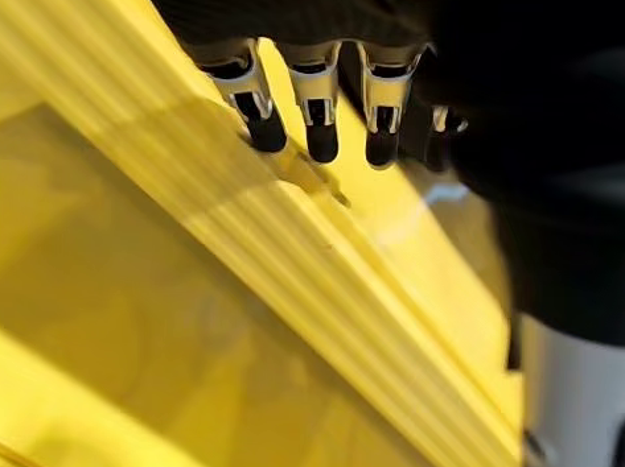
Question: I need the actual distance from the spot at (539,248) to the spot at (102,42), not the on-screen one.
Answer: Around 142 mm, point to point.

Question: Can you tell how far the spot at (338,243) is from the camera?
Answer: Approximately 162 mm.

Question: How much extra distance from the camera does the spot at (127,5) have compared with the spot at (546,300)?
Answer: That's about 72 mm.

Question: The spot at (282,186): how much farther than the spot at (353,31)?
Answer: Close to 67 mm.

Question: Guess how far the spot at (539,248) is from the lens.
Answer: It's about 58 mm away.

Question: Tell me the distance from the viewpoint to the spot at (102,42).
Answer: Roughly 139 mm from the viewpoint.

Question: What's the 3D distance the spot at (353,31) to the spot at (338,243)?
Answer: About 86 mm, straight-line.

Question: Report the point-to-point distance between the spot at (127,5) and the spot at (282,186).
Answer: Looks like 73 mm.

